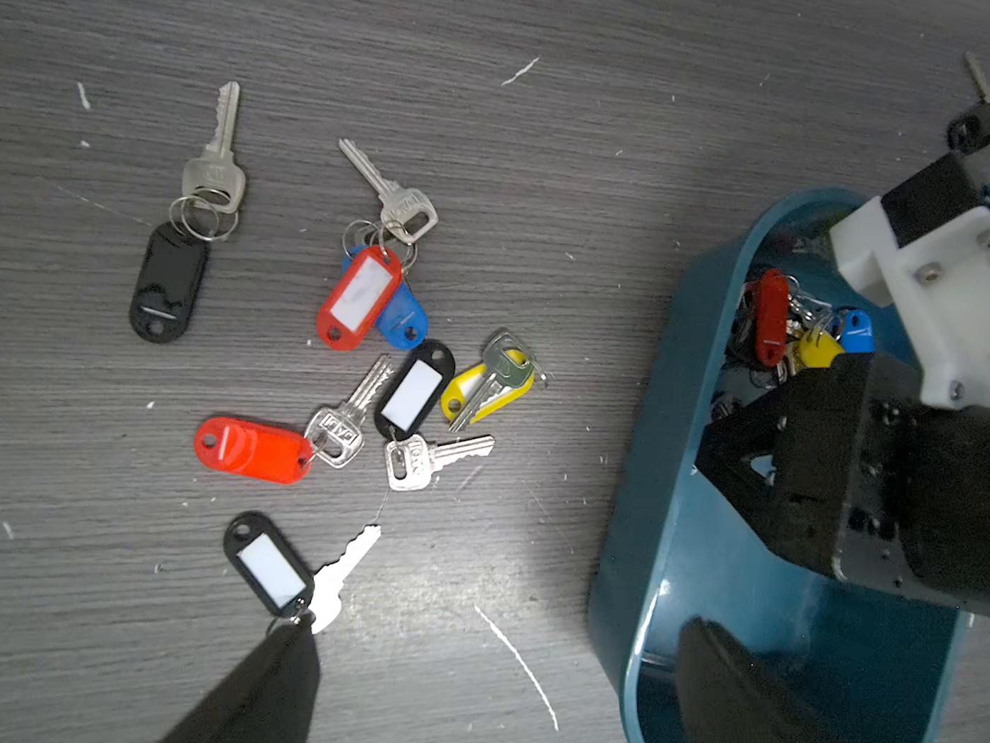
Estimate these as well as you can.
Which one is less far from the gripper tips: the black tag at [175, 255] or the red-tagged key at [373, 279]? -> The red-tagged key
Moving forward 10 inches along where it's aimed, does the hand stay short of the yellow-tagged key at [454, 397]? Write 1 for yes and 0 for no. -> 0
Am I to the right of the yellow-tagged key at [454, 397], meaning I should slide left? Write 1 for yes and 0 for no. -> 1
